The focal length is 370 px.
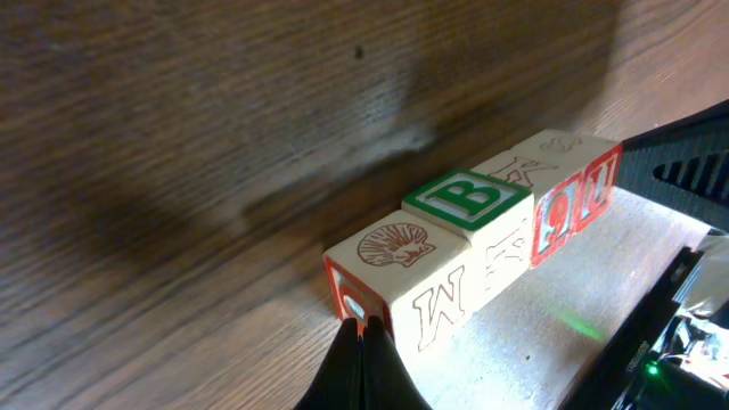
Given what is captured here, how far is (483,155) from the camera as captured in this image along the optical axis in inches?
5.59

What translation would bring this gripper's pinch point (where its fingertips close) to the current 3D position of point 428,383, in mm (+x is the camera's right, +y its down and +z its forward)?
(31, 49, 77)

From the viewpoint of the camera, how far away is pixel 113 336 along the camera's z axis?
8.0cm

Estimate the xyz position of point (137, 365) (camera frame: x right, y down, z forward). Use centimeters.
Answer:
(-5.3, 3.7, 8.6)

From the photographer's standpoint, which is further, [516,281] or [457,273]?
[516,281]

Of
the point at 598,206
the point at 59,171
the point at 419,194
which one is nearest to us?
the point at 59,171

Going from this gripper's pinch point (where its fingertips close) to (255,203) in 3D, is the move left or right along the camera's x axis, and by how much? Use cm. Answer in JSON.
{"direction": "left", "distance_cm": 2.6}

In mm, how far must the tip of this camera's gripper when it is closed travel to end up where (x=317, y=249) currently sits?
27

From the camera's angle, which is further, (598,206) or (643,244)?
(643,244)

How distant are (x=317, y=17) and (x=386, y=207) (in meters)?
0.058

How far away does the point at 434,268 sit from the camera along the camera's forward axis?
3.68 inches

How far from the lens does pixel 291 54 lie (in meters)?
0.085

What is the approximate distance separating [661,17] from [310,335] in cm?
24.8

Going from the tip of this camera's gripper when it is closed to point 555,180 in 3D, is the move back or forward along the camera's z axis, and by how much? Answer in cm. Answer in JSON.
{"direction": "forward", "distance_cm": 2.7}

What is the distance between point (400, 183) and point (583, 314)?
0.816ft

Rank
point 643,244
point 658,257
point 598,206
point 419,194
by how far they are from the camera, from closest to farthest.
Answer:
1. point 419,194
2. point 598,206
3. point 643,244
4. point 658,257

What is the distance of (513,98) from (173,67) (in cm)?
11.9

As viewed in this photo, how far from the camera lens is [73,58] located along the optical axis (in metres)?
0.062

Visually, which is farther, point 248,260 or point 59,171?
point 248,260

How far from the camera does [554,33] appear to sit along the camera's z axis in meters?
0.146

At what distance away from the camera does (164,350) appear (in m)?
0.088

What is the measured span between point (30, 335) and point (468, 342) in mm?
167

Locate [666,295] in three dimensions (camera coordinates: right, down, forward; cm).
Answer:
(34.6, 10.2, 41.9)

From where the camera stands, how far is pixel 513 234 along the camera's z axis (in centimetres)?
11.1

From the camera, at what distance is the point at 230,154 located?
0.084m

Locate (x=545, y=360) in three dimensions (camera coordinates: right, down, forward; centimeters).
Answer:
(13.0, 11.1, 26.5)

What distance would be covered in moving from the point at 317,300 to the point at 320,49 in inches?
2.79
